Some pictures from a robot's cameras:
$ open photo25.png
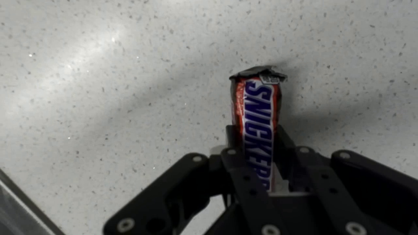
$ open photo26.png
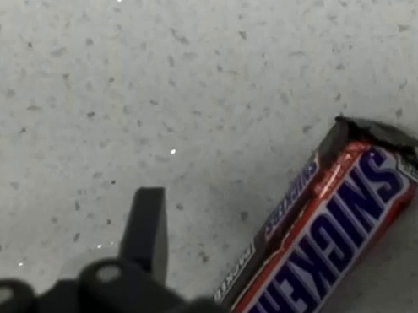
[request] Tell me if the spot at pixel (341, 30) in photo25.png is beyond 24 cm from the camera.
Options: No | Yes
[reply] No
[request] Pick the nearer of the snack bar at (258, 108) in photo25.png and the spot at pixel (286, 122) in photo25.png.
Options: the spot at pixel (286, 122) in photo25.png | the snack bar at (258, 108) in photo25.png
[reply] the snack bar at (258, 108) in photo25.png
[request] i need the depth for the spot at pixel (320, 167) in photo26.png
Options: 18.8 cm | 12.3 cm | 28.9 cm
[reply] 18.8 cm
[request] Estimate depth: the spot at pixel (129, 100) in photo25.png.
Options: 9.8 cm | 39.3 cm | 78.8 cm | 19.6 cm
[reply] 19.6 cm
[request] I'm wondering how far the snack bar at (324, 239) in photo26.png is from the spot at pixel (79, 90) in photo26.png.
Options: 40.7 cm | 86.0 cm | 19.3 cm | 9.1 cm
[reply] 9.1 cm
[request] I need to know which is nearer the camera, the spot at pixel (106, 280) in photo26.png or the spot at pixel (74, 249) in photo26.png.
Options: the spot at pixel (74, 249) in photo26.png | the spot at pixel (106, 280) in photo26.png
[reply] the spot at pixel (106, 280) in photo26.png
